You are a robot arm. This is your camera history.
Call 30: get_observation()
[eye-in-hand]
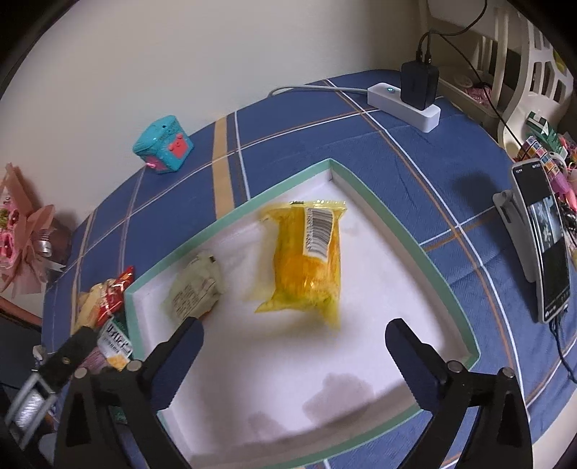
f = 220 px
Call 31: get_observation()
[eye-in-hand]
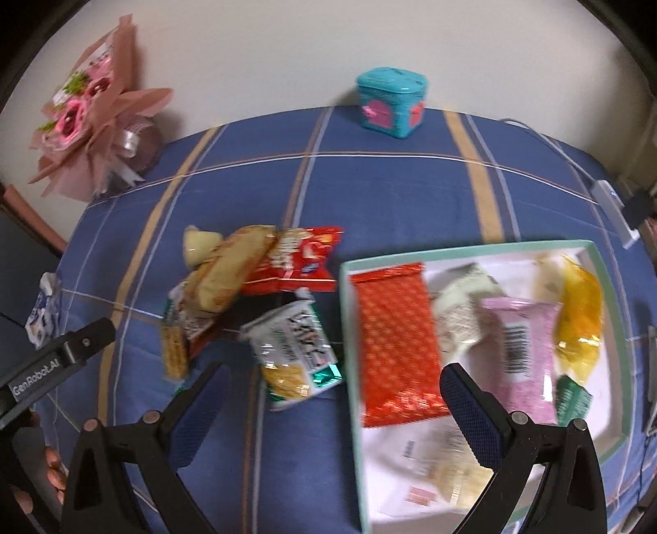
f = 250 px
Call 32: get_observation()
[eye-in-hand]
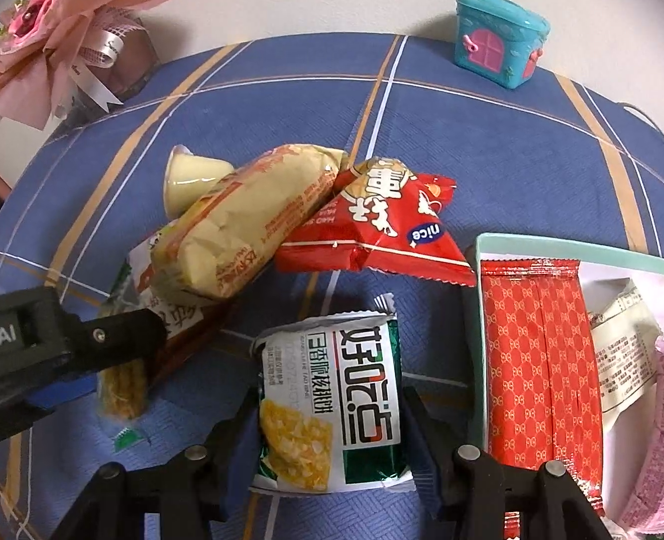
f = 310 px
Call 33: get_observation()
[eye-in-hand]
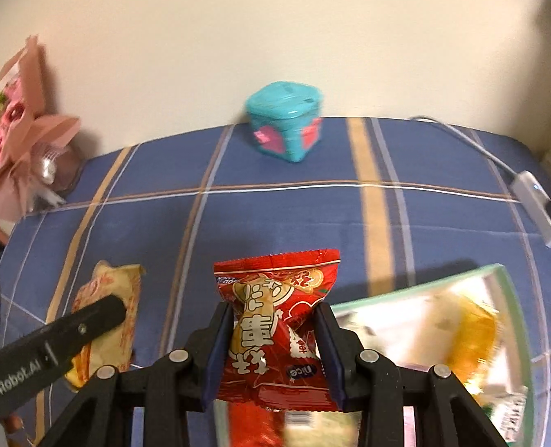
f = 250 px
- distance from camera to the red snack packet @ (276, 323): 91 mm
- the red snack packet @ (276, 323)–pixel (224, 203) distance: 228 mm
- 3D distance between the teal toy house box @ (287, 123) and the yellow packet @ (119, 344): 266 mm
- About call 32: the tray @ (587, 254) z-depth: 110 mm
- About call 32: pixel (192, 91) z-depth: 268 mm
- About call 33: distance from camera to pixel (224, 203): 301 mm
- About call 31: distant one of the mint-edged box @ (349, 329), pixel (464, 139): pixel (464, 139)
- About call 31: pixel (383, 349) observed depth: 173 mm
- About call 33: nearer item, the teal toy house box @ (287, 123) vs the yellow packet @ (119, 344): the yellow packet
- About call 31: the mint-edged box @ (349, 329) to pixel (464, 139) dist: 319 mm
